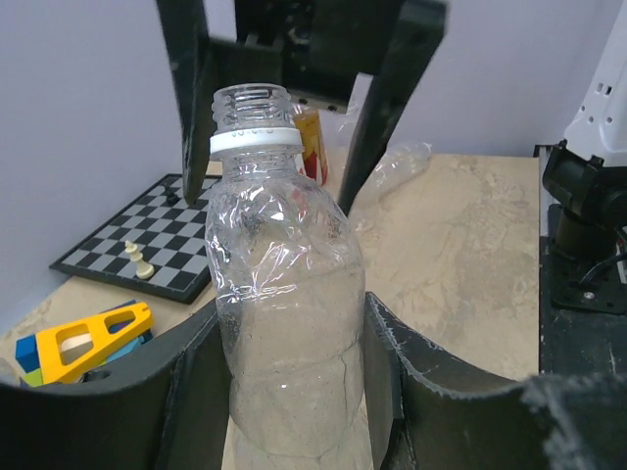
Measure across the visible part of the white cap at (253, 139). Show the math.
True size: about 2.9 cm
Endpoints: (211, 143), (300, 135)
Size in pixels = sqrt((300 - 211)^2 + (143 - 135)^2) = 89 px
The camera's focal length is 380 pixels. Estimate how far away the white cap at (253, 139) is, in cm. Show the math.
Depth = focal length * true size / size in pixels = 380 * 2.9 / 89 = 12.4 cm
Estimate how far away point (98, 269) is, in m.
0.614
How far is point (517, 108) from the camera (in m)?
0.673
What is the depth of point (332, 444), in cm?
11.0
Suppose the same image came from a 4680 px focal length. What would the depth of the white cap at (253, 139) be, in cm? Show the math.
Depth = focal length * true size / size in pixels = 4680 * 2.9 / 89 = 152.5 cm
